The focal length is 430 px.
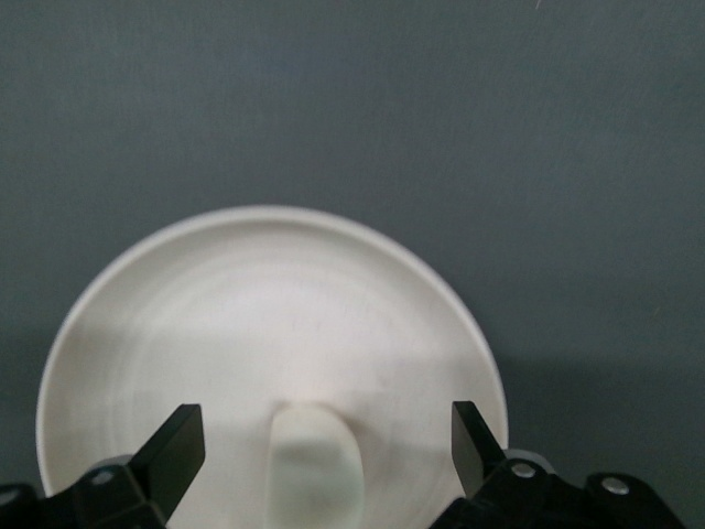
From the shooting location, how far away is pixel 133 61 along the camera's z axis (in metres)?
0.192

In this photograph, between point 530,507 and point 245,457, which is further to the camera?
point 245,457

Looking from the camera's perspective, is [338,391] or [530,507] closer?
[530,507]

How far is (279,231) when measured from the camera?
181 mm

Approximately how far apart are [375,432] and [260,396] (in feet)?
0.188

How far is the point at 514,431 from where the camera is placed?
0.680ft

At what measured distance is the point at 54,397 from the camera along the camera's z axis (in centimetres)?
18.1

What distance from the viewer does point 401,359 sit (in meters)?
0.199

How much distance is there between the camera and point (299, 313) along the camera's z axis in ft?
0.650

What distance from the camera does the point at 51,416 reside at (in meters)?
0.181

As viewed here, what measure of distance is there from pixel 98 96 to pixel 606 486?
238mm

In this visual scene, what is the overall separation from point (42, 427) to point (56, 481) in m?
0.025

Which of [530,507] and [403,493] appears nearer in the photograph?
[530,507]

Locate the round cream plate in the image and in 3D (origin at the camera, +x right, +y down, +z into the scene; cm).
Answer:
(221, 320), at (-6.2, 2.4, 19.7)

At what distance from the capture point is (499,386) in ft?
0.587

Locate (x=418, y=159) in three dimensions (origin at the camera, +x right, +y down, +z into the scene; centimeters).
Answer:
(2.8, -5.0, 19.4)

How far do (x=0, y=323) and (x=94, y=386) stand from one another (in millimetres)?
61

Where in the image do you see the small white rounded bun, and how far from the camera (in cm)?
[316,463], 19.9 cm

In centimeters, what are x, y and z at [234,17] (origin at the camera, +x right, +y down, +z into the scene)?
(-5.4, -11.3, 18.9)
